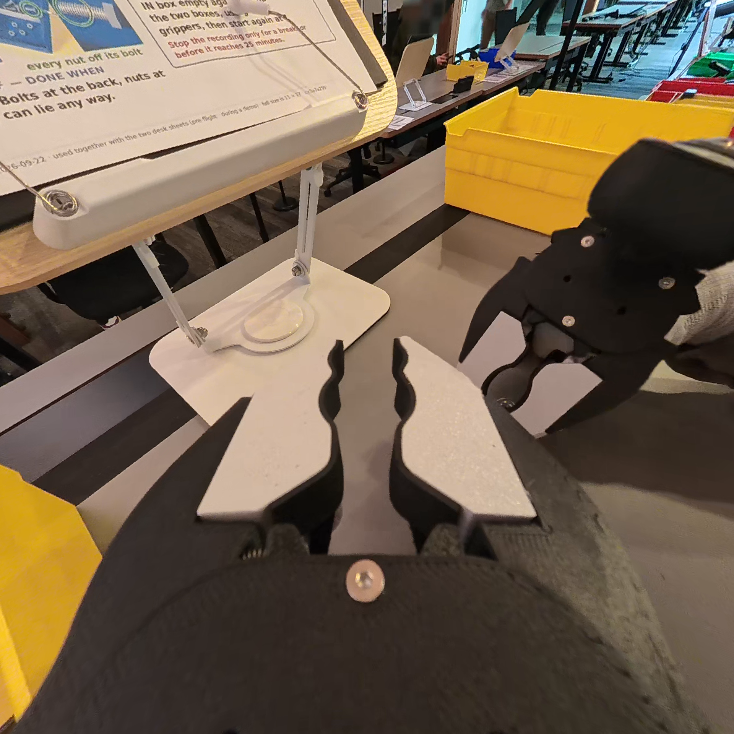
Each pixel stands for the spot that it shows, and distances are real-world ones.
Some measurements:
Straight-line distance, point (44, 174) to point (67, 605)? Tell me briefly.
The Euclidean distance from point (44, 174) to point (67, 605) measures 0.197 m.

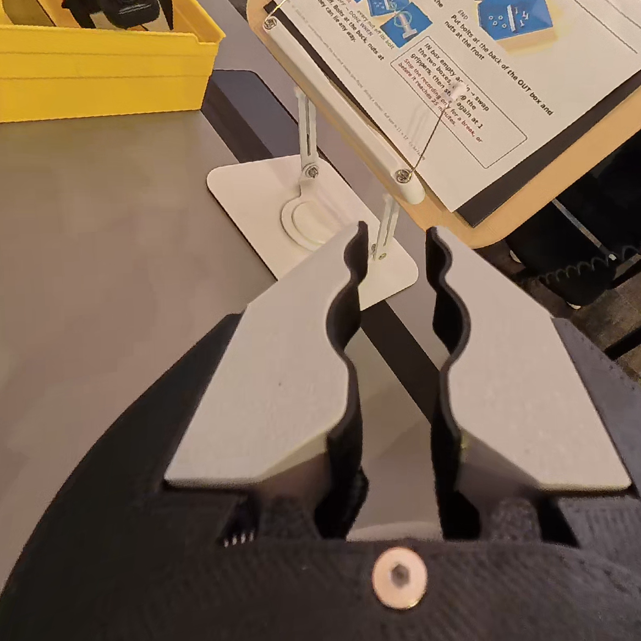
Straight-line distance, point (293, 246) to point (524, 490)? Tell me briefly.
The Euclidean distance from point (293, 246) to point (524, 490) measures 0.432 m.

